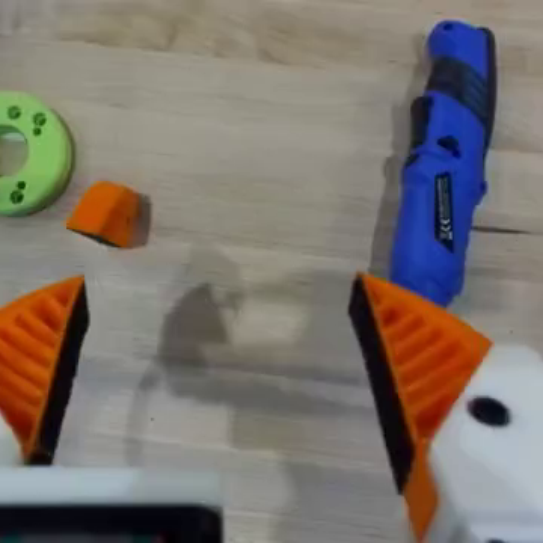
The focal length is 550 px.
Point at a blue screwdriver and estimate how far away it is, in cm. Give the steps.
Location: (447, 166)
Opposite edges: (408, 154), (485, 170)
Size in pixels = sqrt((485 - 408)**2 + (170 - 154)**2) = 79 px
Real size ~ 4.9 cm
Distance = focal length * real size / size in pixels = 550 * 4.9 / 79 = 34.1 cm
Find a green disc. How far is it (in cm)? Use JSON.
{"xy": [9, 147], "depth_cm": 40.8}
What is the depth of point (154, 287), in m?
0.399
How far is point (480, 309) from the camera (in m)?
0.387
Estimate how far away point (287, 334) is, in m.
0.392
